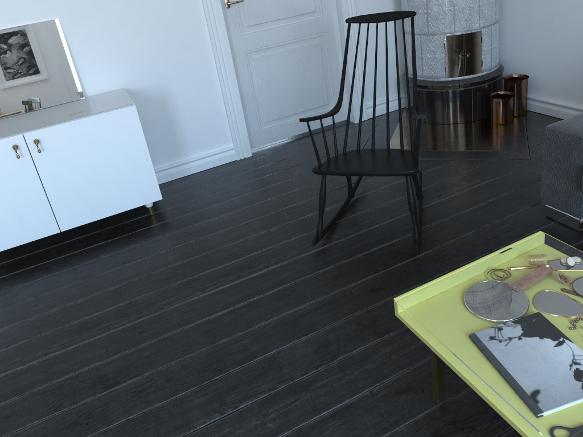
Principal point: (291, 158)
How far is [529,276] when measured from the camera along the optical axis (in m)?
10.6

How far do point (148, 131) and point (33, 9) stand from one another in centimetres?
102

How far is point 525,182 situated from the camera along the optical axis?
9.24ft

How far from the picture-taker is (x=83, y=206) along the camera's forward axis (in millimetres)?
2913

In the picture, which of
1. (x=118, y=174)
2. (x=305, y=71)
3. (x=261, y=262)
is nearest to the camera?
(x=261, y=262)

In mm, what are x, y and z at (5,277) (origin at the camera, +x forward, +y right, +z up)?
(2761, -1576, -657)

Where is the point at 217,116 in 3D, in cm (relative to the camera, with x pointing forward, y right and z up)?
(368, -54, 31)

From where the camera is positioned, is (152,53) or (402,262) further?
(152,53)

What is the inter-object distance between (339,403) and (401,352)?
1.00 feet

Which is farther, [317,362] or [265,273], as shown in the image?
[265,273]

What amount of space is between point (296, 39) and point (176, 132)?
1145mm

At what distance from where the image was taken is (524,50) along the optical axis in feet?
12.2

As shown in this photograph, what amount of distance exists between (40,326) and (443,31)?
3.07m

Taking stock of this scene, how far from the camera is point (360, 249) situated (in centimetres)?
247

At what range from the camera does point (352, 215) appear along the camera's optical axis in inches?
110

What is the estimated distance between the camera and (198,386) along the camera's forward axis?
6.02 ft

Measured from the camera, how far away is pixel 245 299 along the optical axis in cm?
225

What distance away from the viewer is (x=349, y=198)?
2894 mm

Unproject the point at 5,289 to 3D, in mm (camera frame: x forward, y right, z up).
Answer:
(2648, -1508, -693)

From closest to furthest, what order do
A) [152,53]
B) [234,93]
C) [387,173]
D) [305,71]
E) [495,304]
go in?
[387,173] < [152,53] < [234,93] < [305,71] < [495,304]

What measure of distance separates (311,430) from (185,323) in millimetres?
790

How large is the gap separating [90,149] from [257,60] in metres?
1.43

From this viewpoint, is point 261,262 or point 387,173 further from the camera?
point 261,262
